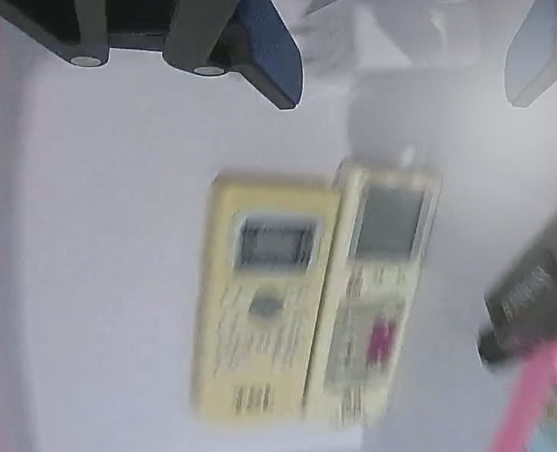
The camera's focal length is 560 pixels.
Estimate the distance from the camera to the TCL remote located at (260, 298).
24.6cm
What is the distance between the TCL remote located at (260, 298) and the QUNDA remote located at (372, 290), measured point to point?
5.7cm
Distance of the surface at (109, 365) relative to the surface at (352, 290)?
12.0cm
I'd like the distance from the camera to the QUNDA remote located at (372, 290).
26.7cm
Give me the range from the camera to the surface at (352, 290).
26.3cm
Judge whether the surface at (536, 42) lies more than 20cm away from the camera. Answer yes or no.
no
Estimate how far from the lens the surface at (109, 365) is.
24.6cm
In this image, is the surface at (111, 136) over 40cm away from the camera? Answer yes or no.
no
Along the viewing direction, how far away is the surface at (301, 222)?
24.2cm
